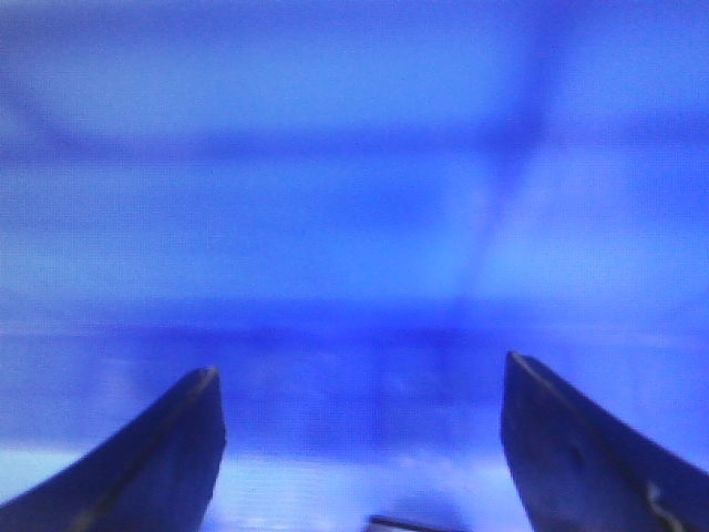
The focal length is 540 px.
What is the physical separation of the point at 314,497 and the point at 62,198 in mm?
125

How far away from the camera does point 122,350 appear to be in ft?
0.634

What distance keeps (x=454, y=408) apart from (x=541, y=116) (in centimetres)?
13.1

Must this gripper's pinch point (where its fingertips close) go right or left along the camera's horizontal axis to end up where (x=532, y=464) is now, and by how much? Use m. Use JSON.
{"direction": "right", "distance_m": 0.031}

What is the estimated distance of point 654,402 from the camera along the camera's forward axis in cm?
17.7

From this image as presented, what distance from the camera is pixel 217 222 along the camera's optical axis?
10.0cm

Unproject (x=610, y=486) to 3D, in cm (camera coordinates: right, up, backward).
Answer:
(3.3, -3.1, -7.2)

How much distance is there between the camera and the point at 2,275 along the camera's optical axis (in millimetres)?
133

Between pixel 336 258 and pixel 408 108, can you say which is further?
pixel 336 258

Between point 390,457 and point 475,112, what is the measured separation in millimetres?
138

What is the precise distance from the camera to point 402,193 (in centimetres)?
8.7

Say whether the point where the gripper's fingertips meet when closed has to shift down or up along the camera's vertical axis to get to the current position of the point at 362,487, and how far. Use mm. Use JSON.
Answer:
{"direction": "down", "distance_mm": 43}

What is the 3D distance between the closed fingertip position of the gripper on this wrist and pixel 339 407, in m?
0.069

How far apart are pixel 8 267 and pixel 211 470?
6.9cm

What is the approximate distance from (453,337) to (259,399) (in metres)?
0.069

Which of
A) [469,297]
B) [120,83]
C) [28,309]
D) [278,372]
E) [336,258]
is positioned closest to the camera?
[120,83]

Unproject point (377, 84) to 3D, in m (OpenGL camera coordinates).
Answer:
(0.002, 0.020, -0.064)

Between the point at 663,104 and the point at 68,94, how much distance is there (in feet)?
0.238

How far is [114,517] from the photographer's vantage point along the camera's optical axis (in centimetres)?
6.9

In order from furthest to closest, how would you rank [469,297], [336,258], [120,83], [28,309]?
1. [28,309]
2. [469,297]
3. [336,258]
4. [120,83]

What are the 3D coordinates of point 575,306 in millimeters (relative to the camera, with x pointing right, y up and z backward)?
(56, -13, -140)

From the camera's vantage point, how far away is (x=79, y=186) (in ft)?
0.295

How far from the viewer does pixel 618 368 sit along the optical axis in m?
0.179

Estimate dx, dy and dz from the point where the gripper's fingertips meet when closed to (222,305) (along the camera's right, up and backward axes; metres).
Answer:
(-0.038, 0.018, -0.030)

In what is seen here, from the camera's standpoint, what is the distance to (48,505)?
0.069 metres

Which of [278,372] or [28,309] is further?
[278,372]

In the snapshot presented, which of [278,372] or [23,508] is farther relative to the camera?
[278,372]
